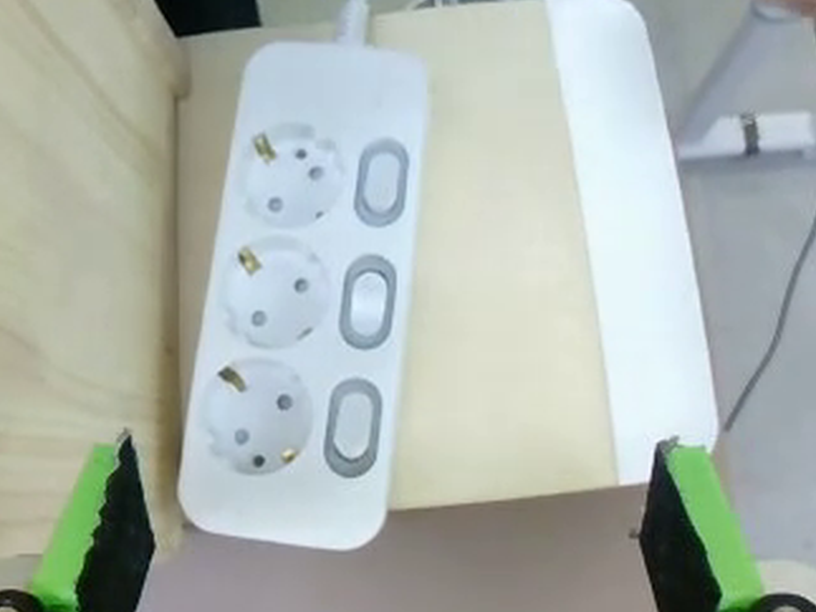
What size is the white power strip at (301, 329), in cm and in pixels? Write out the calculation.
True size ≈ 17.4 cm
Opposite edges: (277, 540), (335, 47)
Size in the image = √((335 − 277)² + (540 − 47)²) = 496 px
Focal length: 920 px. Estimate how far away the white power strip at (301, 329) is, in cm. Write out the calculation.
Depth = focal length × true size / size in the image = 920 × 17.4 / 496 = 32.3 cm
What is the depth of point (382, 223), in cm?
31.4
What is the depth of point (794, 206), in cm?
131.1
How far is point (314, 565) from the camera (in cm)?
36.6
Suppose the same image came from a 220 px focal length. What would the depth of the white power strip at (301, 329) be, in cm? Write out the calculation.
Depth = focal length × true size / size in the image = 220 × 17.4 / 496 = 7.7 cm
